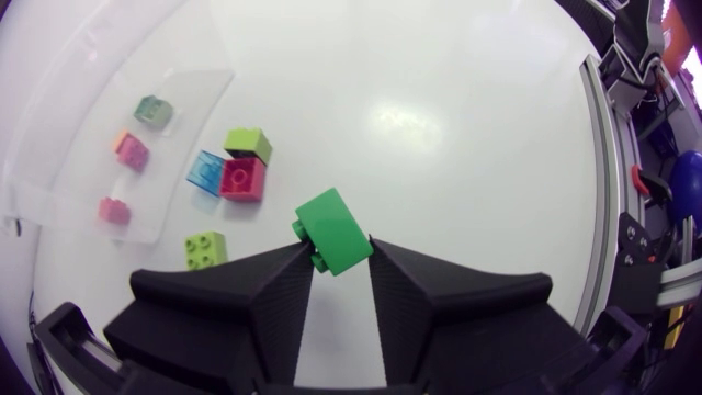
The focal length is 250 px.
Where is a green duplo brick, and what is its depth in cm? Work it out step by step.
Location: (332, 228)
Edges: (310, 199), (350, 267)
Apparent span = √((350 − 310)² + (267 − 199)²) = 79 px
Real span ≈ 3.0 cm
Depth = focal length × real span ÷ apparent span = 250 × 3.0 ÷ 79 = 9.5 cm
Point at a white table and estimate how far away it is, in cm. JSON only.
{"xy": [440, 131], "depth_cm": 21.3}
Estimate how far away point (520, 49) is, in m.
0.250
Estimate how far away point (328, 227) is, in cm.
9.1
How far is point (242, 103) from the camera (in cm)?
24.9
